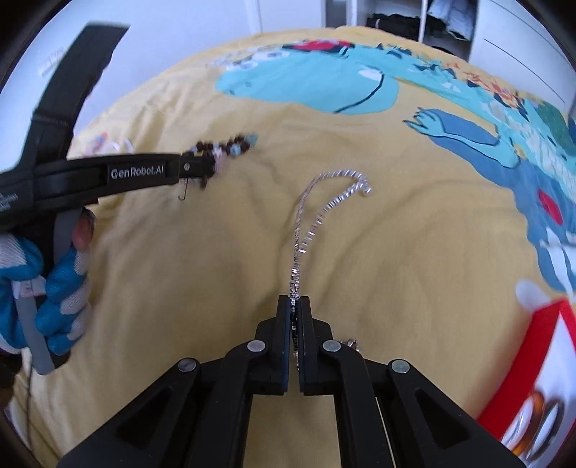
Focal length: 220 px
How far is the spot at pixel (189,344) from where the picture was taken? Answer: roughly 12.0 cm
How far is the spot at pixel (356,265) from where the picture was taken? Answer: roughly 13.5 cm
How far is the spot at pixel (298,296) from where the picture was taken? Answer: roughly 12.8 cm
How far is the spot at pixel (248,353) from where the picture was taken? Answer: roughly 7.3 cm
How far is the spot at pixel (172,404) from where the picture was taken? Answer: roughly 4.6 cm
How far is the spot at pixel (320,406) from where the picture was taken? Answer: roughly 9.8 cm
